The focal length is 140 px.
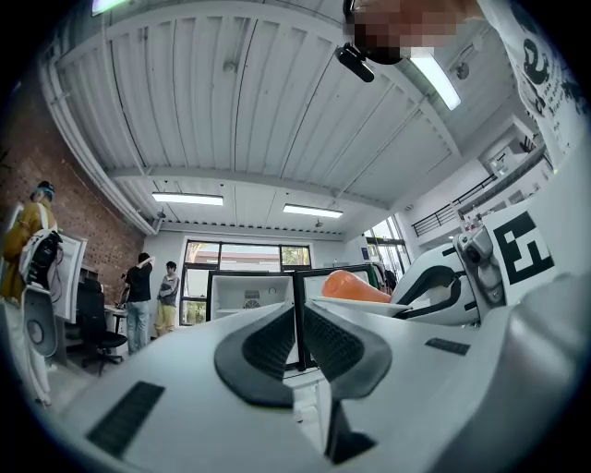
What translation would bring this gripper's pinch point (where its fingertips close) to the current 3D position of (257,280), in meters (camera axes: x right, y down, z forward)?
(-0.206, 0.175, 0.560)

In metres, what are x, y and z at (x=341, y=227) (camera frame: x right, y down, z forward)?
(1.376, -0.231, 4.166)

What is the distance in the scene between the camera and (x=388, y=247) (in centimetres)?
568.5

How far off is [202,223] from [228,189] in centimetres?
158.5

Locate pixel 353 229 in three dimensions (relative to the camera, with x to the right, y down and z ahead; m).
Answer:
(1.816, -0.181, 4.275)

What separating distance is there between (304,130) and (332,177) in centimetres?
99.3

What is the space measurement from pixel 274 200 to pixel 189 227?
2.361 m

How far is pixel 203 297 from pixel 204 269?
724mm

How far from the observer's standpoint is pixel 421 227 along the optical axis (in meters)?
6.337

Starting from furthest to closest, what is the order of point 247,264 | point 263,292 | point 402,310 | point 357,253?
point 357,253 → point 247,264 → point 263,292 → point 402,310

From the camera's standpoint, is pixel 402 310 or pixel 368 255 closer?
pixel 402 310

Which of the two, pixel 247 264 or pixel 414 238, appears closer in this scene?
pixel 247 264

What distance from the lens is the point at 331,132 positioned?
1.505 m

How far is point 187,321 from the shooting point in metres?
2.718

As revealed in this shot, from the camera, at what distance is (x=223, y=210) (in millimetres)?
2784

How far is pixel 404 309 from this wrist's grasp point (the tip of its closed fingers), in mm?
122

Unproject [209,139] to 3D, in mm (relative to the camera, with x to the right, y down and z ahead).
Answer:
(-1089, -1204, 1369)

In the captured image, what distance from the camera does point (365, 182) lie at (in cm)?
235.1

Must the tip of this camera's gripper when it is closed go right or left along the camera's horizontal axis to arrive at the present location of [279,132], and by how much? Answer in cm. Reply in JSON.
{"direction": "left", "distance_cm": 21.6}

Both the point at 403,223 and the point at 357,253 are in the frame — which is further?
the point at 403,223

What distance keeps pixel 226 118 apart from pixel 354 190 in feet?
7.887

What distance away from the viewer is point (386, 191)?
2.614 meters

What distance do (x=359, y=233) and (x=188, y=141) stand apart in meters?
4.505

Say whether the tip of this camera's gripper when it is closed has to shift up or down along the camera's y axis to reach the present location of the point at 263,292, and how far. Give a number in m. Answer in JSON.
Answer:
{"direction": "down", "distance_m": 0.287}

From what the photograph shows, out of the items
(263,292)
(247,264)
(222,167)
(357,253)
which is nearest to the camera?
(263,292)

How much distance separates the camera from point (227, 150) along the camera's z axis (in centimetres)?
157.5

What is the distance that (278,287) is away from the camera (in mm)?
817
